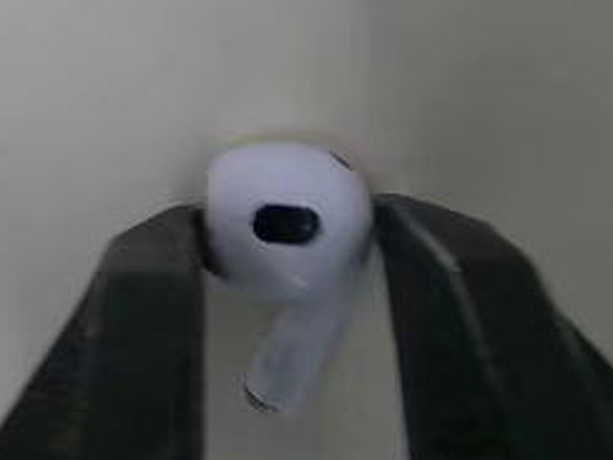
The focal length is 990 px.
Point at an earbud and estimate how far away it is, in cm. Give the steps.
Position in the image: (285, 207)
Opposite edges: (224, 279), (358, 279)
Size in the image = 358 - 224 = 134 px
True size ≈ 1.3 cm
Distance = focal length · true size / size in the image = 990 · 1.3 / 134 = 9.6 cm
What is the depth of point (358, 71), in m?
0.10
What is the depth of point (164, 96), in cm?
9.9
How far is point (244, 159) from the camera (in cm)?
9.6
